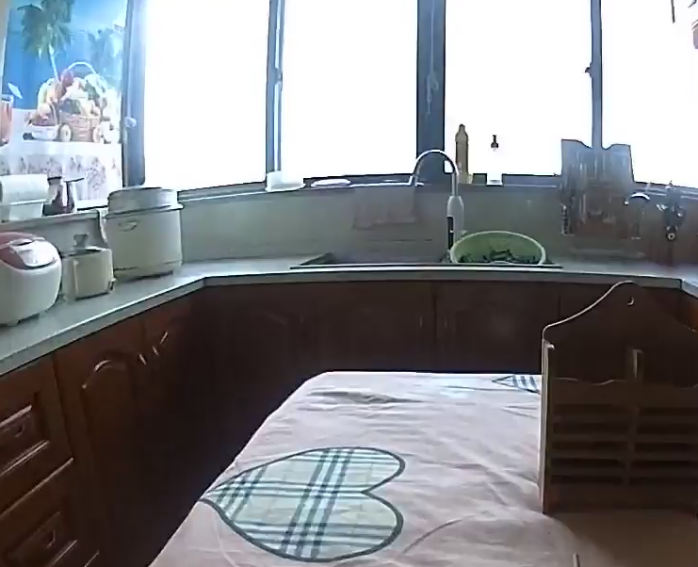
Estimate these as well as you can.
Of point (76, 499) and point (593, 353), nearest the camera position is point (593, 353).
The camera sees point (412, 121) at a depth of 234 cm.
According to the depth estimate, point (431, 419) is 65 cm from the camera.
